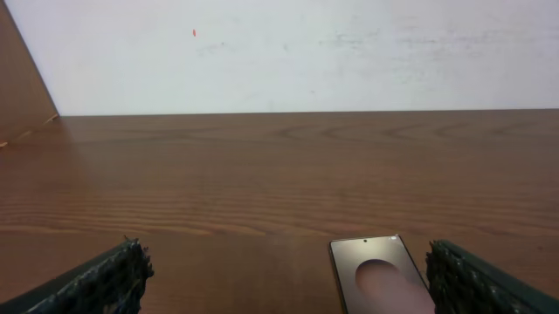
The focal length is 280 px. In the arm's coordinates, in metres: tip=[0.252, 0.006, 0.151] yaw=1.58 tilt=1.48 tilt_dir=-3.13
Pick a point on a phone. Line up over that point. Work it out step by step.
Phone: at (376, 278)
Spot straight below the gripper: below the image
Offset right in the image ≈ 0.086 m
Offset up in the image ≈ 0.104 m
Image right, in the arm's axes = (cos(yaw), sin(yaw)) = (cos(1.58), sin(1.58)) = (-0.009, 1.000)
Image up, in the arm's axes = (-sin(yaw), cos(yaw)) = (-1.000, -0.009)
Move = offset right × image right + offset up × image up = 0.086 × (-0.009, 1.000) + 0.104 × (-1.000, -0.009) = (-0.105, 0.085) m
New position = tip + move = (0.252, 0.006) + (-0.105, 0.085) = (0.147, 0.091) m
Length of the move = √((-0.105)² + 0.085²) = 0.135 m
Already lined up (within 0.02 m)? 0.135 ≥ 0.02, so no
